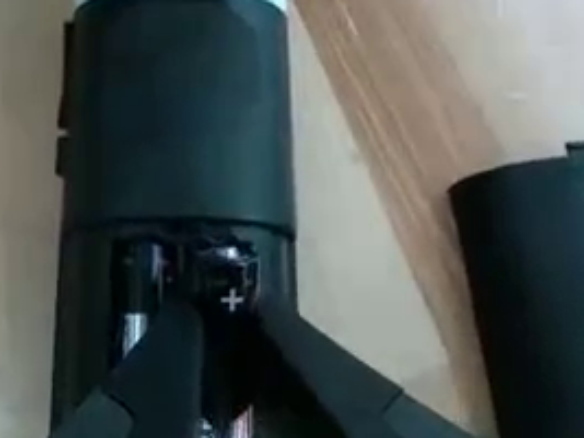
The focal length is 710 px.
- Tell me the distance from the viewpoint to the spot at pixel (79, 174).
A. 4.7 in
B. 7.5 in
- A.
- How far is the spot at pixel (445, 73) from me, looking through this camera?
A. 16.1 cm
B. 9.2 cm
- A.
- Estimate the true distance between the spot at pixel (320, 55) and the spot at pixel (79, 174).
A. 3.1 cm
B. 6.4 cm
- B.
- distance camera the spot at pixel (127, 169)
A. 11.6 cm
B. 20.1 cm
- A.
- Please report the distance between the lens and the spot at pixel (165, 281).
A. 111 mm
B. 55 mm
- A.
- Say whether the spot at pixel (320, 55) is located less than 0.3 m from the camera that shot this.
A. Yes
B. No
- A.
